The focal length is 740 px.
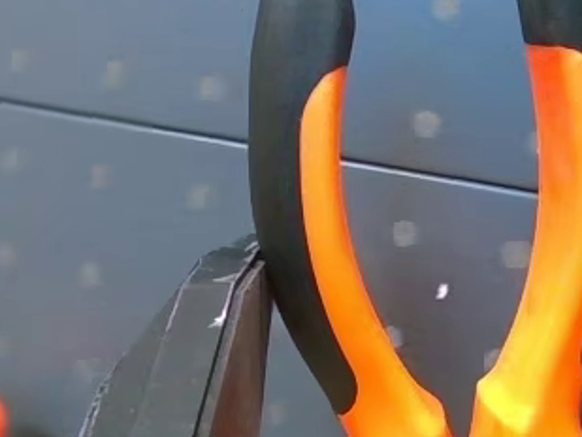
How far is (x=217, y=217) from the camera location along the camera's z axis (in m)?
0.180

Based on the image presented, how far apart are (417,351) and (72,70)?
0.107m

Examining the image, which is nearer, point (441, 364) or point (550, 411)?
point (550, 411)

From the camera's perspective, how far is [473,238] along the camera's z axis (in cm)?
16.0

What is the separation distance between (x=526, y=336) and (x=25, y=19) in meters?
0.143

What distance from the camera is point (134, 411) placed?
3.56 inches

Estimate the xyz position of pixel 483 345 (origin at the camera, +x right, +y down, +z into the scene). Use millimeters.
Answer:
(42, 28, 161)

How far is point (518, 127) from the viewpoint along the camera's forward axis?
0.156 meters

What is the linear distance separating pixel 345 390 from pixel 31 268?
10.8cm

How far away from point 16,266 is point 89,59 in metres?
0.057

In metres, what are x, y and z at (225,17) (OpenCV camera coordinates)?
(-0.015, -0.046, 0.175)

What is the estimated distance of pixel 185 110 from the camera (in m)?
0.180

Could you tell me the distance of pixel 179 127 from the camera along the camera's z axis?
0.181 metres

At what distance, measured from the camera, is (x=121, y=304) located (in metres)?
0.191

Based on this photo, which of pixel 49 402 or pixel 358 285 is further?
pixel 49 402

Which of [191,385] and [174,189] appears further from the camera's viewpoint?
[174,189]

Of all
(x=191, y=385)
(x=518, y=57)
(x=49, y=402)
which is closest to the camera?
(x=191, y=385)

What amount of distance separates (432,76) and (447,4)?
0.016 metres

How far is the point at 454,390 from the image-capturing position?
0.162 meters

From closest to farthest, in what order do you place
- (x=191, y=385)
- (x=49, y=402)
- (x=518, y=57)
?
(x=191, y=385) < (x=518, y=57) < (x=49, y=402)

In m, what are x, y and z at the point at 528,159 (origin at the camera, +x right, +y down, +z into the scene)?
(0.051, -0.013, 0.156)

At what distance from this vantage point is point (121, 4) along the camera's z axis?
0.601 ft

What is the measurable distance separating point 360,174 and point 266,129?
0.059 metres
